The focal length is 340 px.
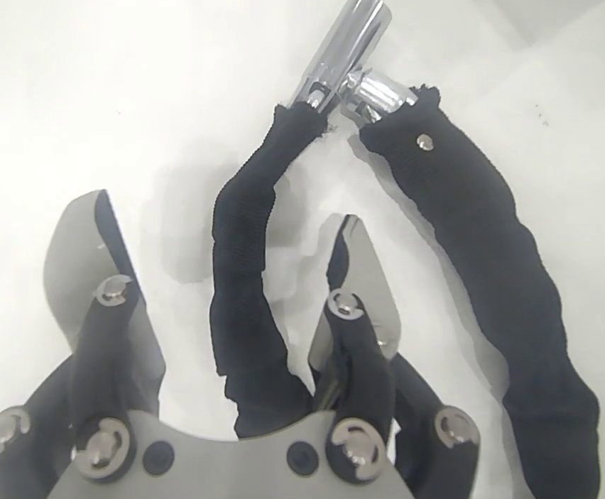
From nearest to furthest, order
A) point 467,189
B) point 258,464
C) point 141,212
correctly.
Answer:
point 258,464 → point 467,189 → point 141,212

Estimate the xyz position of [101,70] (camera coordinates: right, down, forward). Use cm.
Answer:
(-9.1, -8.2, 13.5)

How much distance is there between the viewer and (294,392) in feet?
0.419

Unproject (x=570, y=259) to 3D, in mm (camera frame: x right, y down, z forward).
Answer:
(103, 4, 147)

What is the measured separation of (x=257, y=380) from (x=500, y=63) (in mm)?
148

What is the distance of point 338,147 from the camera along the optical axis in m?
0.141

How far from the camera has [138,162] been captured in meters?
0.143

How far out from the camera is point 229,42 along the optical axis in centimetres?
13.4

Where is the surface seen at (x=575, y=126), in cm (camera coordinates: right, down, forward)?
(10.2, -4.6, 13.9)

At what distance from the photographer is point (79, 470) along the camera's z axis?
0.053m

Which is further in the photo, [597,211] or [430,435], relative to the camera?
[597,211]

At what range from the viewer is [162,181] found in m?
0.144

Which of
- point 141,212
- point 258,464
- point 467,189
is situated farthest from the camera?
point 141,212

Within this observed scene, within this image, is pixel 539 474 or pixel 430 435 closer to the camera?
pixel 430 435

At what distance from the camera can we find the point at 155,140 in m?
0.141

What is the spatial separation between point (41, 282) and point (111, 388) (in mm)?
130

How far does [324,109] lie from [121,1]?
107 mm

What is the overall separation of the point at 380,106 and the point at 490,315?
8.7 centimetres

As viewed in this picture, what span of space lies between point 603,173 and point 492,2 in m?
0.077

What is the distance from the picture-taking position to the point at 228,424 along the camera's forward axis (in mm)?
165

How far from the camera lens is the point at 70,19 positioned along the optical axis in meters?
0.130

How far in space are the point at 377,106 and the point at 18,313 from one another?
0.200 m

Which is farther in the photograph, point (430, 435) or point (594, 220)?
point (594, 220)
